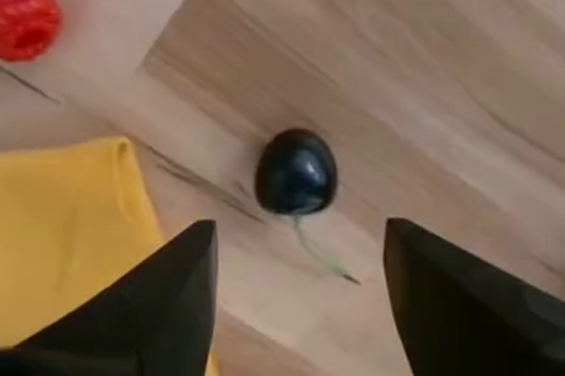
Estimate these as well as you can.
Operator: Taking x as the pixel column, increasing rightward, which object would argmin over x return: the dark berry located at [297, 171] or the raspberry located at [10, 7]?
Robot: the raspberry
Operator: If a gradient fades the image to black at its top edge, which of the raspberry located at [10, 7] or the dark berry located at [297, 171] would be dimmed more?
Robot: the raspberry
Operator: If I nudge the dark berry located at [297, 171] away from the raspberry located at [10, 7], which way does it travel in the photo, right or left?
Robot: right
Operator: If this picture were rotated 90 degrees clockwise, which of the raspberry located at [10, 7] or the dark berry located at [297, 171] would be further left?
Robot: the dark berry
